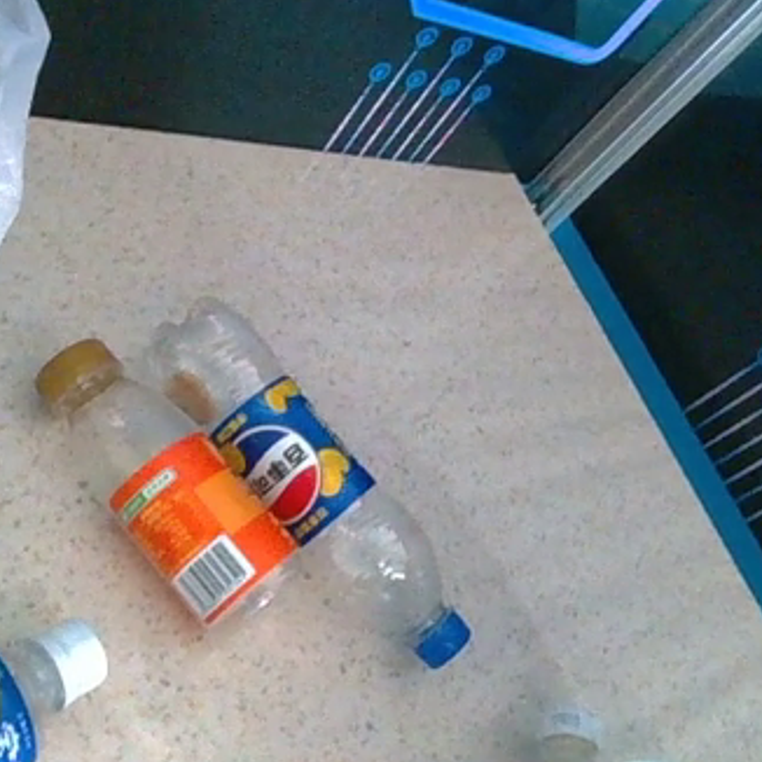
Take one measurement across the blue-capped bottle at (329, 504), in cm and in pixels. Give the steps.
Real size ≈ 22.7 cm
Endpoints: (176, 323), (455, 654)
Size in pixels = √((455 - 176)² + (654 - 323)²) = 433 px
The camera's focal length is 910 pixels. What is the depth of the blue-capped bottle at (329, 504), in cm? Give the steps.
Depth = focal length × real size / size in pixels = 910 × 22.7 / 433 = 47.7 cm
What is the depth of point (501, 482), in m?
0.63
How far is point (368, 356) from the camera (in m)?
0.63
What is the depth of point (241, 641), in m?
0.46
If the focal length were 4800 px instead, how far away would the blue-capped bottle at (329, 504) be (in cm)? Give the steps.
Depth = focal length × real size / size in pixels = 4800 × 22.7 / 433 = 251.6 cm
